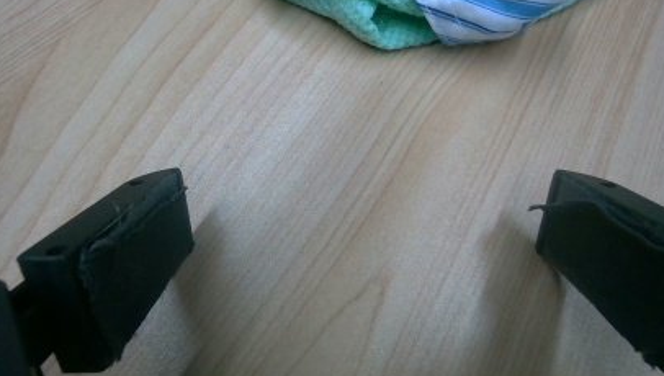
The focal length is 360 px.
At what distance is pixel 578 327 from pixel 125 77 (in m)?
0.153

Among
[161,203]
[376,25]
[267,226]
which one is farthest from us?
[376,25]

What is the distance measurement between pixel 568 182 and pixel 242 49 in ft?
0.344

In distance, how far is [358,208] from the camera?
100 millimetres

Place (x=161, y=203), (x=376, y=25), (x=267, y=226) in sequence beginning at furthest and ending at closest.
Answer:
(x=376, y=25)
(x=267, y=226)
(x=161, y=203)

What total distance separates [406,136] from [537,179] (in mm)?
41

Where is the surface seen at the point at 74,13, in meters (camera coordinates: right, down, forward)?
(-0.094, -0.063, 0.129)

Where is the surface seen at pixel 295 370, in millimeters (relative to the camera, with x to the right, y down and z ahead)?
(-9, 44, 85)

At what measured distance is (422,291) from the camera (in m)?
0.092

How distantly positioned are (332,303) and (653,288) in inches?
2.51

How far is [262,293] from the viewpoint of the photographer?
91 mm

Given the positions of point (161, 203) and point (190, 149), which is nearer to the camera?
point (161, 203)

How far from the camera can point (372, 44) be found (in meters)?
0.120

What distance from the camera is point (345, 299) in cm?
9.1

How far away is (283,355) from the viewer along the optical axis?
0.282ft

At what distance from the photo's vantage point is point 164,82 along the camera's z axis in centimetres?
11.7

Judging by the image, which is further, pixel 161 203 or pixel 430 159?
pixel 430 159

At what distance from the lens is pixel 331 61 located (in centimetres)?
12.0

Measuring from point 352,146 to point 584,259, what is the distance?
0.211ft

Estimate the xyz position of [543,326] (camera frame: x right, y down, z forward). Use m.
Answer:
(0.054, 0.035, 0.089)

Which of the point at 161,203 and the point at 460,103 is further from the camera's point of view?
the point at 460,103

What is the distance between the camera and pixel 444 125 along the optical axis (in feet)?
0.363

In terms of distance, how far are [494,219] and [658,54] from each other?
0.091 metres
